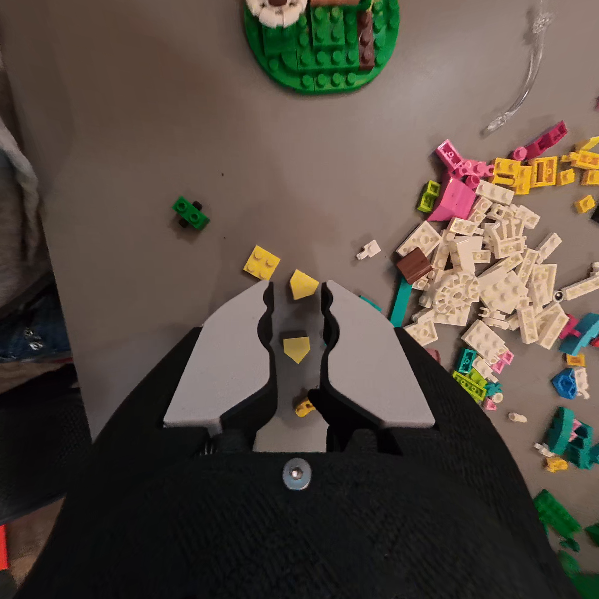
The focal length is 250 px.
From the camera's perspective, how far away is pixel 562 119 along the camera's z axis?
150 mm

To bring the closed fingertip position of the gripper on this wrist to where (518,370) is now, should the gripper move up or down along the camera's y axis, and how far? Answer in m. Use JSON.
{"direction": "down", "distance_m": 0.057}

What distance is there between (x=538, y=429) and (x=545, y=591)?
207 mm

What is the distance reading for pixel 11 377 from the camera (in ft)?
1.109

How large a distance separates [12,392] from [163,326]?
14.8 cm

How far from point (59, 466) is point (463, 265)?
29.8cm

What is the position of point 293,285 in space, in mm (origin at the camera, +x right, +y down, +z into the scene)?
(-3, -8, 148)

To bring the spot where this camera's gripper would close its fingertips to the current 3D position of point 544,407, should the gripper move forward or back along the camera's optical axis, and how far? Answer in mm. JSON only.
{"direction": "forward", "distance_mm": 37}

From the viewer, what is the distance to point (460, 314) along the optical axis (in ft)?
0.529

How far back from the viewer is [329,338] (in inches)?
4.17

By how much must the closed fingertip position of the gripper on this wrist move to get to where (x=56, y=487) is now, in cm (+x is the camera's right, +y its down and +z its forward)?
(-17.0, 14.0, 3.2)

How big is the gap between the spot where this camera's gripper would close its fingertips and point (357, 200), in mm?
61

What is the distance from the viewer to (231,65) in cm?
13.1

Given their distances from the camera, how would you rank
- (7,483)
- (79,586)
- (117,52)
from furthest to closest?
1. (7,483)
2. (117,52)
3. (79,586)

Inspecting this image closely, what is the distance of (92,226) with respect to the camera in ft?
0.451

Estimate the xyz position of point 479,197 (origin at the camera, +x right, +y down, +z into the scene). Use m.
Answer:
(0.109, -0.061, 0.151)

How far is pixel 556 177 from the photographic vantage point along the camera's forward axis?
154 millimetres

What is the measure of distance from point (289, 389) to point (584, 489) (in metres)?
0.249

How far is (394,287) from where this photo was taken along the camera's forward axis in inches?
6.24

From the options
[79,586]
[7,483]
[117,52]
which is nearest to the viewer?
[79,586]

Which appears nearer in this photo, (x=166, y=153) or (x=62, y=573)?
(x=62, y=573)

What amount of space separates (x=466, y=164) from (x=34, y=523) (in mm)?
1637

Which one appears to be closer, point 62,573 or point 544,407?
point 62,573

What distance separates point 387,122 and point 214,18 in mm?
103

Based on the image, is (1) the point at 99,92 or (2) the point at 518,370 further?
(2) the point at 518,370

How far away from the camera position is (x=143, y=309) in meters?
0.147

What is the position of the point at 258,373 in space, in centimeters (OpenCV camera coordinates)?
(-1.3, 2.2, 7.6)
